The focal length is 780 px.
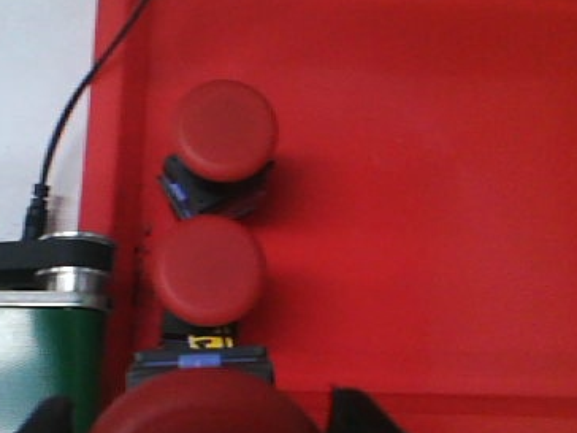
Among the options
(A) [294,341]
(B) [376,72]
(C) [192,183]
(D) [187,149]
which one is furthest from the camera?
(B) [376,72]

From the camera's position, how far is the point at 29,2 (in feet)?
1.20

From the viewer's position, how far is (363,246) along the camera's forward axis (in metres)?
0.35

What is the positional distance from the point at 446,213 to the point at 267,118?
0.392 ft

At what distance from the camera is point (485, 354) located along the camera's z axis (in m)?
0.34

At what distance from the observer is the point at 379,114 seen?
373 millimetres

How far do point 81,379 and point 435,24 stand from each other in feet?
0.82

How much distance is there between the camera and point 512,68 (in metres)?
0.39

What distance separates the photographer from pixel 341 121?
36.9 cm

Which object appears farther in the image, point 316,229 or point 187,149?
point 316,229

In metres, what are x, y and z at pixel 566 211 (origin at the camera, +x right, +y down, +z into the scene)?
(0.124, -0.002, 0.373)

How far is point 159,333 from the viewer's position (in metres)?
0.32

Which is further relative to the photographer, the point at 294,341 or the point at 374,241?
the point at 374,241

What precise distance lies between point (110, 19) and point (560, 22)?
0.726ft

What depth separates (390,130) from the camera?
37.2 centimetres

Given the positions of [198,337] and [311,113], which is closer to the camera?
[198,337]

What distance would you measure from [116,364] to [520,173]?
204 mm

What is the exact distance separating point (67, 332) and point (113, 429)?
163 millimetres

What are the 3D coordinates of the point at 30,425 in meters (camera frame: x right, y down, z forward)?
(-0.033, 0.027, 0.098)

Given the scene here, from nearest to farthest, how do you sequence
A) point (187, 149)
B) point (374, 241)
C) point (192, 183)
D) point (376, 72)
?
point (187, 149), point (192, 183), point (374, 241), point (376, 72)

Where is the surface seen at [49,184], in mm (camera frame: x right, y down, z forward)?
(-105, -14, 335)

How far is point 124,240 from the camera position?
0.32 m

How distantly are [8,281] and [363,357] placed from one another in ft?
0.49
